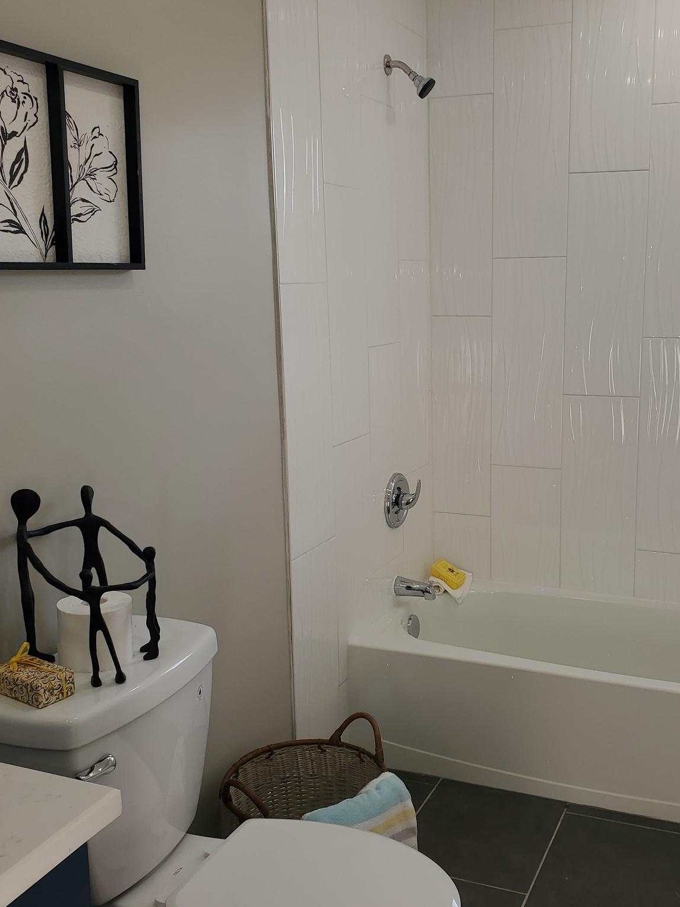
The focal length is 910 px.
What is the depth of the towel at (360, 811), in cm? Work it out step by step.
Opposite edges: (301, 817), (418, 847)
True span ~ 26.3 cm
Apparent span = sqrt((418 - 301)**2 + (847 - 817)**2) = 121 px
Depth = focal length * true span / apparent span = 910 * 26.3 / 121 = 197.8 cm
